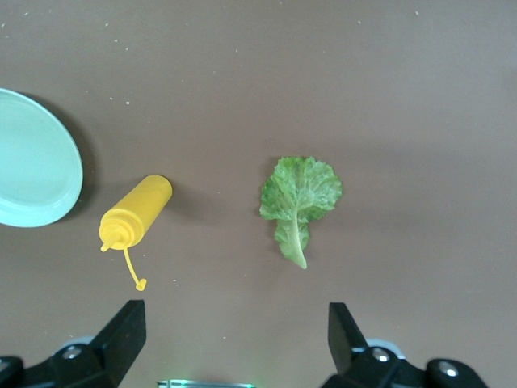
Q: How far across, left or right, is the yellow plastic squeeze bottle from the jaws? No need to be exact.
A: Left by 129 mm.
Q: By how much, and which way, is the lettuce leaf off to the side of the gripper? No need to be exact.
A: Right by 77 mm.
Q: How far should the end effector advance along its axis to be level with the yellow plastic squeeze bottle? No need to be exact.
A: 163 mm.
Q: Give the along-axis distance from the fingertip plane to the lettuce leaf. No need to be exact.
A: 299 mm.
